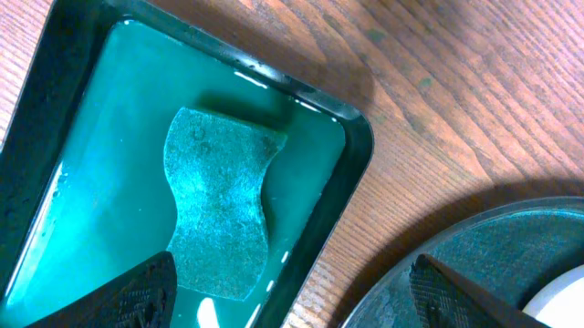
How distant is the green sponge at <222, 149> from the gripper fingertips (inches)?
That's about 4.0 in.
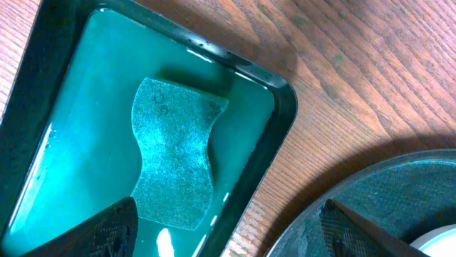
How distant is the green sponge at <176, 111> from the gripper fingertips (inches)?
That's about 4.0 in.
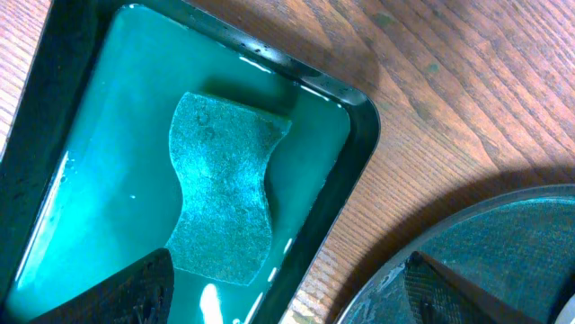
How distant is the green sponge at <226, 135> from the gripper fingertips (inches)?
That's about 4.1 in.
